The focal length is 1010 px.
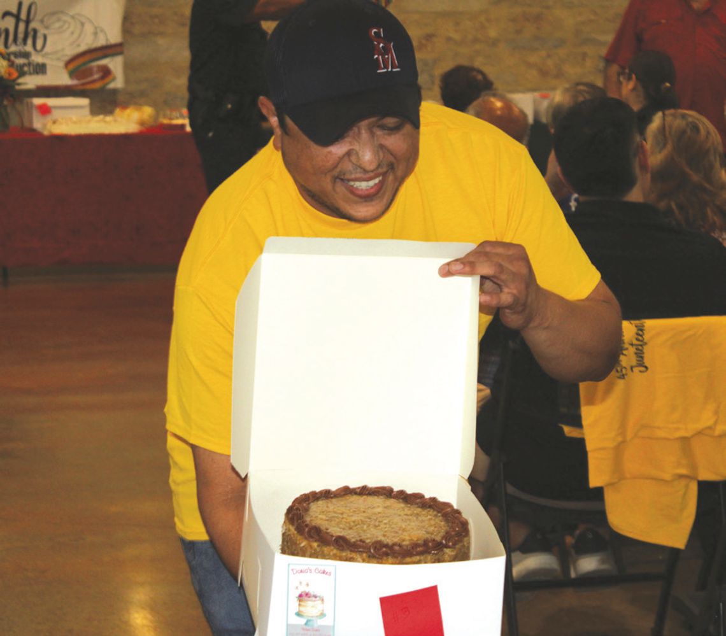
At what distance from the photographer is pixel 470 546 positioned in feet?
3.37

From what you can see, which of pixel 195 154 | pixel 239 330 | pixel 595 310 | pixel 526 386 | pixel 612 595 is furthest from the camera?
pixel 195 154

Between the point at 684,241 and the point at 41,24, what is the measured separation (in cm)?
606

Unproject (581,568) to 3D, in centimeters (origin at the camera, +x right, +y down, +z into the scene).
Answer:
(50, 57, 231)

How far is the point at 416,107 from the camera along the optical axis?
1217 mm

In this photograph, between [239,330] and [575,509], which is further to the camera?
[575,509]

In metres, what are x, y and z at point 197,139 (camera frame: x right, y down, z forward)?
(-0.63, -0.68, 3.84)

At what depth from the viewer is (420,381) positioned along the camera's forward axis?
112cm

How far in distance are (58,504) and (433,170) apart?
6.97ft

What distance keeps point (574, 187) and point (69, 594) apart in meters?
1.59

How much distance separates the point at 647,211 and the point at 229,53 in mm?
2001

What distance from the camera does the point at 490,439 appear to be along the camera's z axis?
2.17 metres

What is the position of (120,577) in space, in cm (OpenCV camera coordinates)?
(-63, 67, 263)

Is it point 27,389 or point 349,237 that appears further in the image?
point 27,389

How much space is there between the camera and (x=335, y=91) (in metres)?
1.17

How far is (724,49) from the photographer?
15.9 ft

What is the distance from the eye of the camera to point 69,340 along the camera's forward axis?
15.7 feet

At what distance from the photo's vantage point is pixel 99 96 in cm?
730

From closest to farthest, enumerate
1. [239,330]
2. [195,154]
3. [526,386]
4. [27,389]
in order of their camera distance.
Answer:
[239,330] → [526,386] → [27,389] → [195,154]

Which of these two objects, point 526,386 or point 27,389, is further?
point 27,389

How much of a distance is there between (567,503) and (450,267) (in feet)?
3.92

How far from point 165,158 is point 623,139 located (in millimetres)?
3987

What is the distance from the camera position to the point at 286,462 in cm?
111
